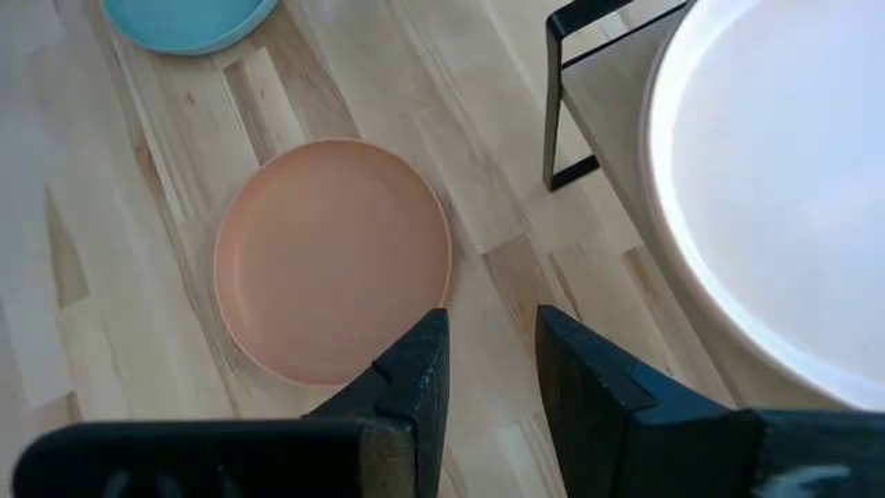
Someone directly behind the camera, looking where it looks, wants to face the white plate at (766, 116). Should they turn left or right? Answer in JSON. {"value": "right"}
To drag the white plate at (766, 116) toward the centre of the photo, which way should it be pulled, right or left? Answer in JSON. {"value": "left"}
